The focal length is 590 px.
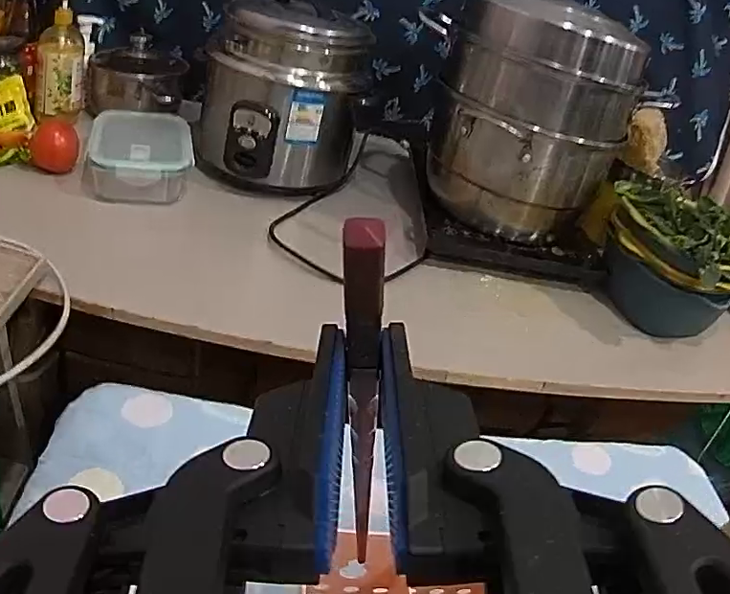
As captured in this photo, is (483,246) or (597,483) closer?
(597,483)

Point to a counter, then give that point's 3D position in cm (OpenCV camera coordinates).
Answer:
[209, 256], at (-18.7, -4.6, 68.9)

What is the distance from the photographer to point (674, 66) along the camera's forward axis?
93.7 cm

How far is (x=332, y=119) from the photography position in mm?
801

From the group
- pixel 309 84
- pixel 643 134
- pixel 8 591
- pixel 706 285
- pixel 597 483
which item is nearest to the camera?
pixel 8 591

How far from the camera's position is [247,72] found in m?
0.735

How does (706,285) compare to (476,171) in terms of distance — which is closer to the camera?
(706,285)

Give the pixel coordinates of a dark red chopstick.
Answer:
[364,275]

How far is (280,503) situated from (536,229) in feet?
2.504

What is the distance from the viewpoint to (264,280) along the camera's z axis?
26.63 inches

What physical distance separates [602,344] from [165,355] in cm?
56.1

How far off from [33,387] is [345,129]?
590mm

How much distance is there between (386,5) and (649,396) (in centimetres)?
76.3

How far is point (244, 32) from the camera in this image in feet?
2.381

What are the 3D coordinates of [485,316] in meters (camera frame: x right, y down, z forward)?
(0.148, 0.026, 0.721)

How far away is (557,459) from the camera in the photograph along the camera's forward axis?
22.83 inches

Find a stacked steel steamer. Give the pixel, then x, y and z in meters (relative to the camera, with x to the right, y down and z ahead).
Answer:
(529, 112), at (0.208, -0.225, 0.690)

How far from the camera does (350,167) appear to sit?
972 mm

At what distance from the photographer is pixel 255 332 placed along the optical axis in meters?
0.601

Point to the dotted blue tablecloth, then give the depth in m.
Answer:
[132,428], 0.507 m

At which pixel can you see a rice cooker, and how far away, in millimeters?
[280, 102], 750 millimeters

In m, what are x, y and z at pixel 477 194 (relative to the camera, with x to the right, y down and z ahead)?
(0.152, -0.135, 0.775)

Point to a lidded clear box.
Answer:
[137,155]
